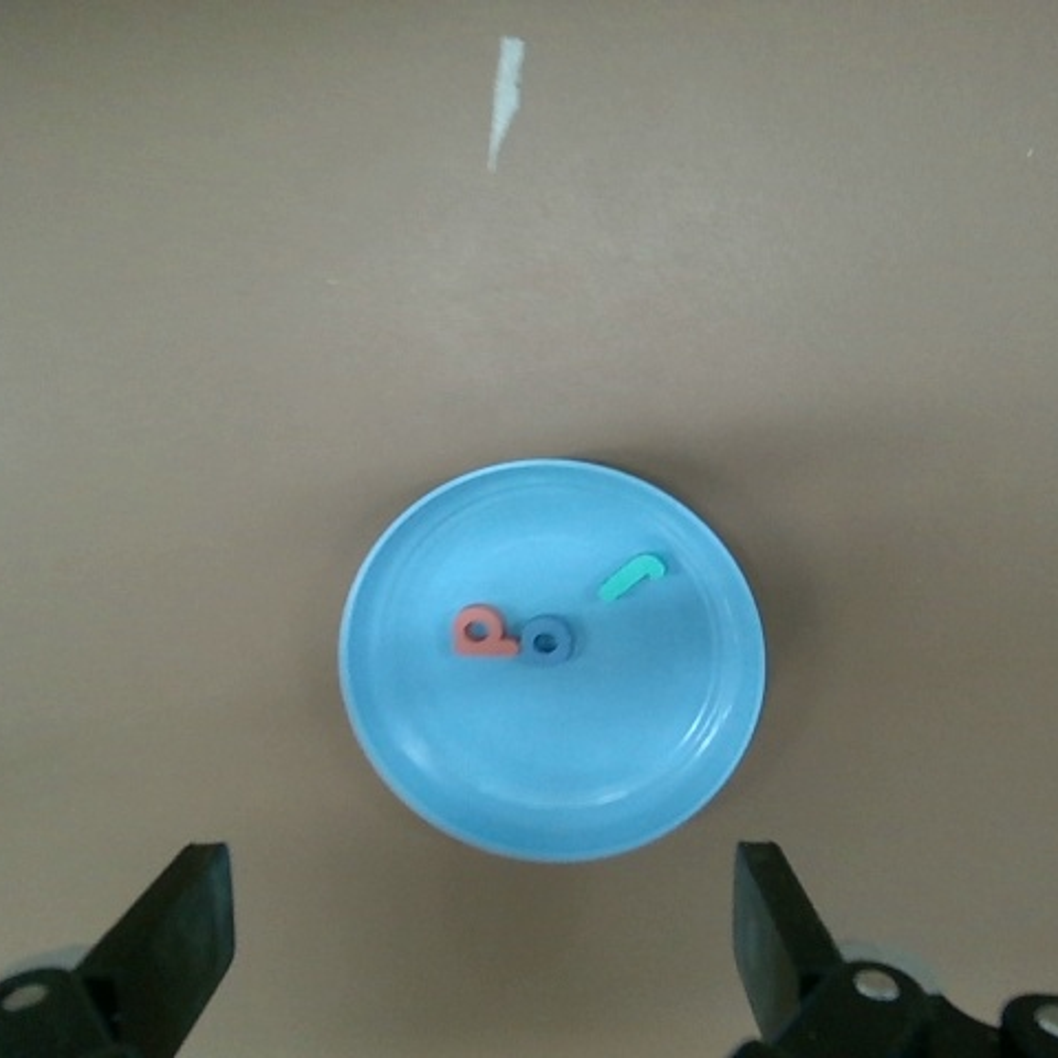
<question>Quick check: the blue plate @ [580, 759] wider than 300 mm? Reply YES or NO.</question>
<answer>NO</answer>
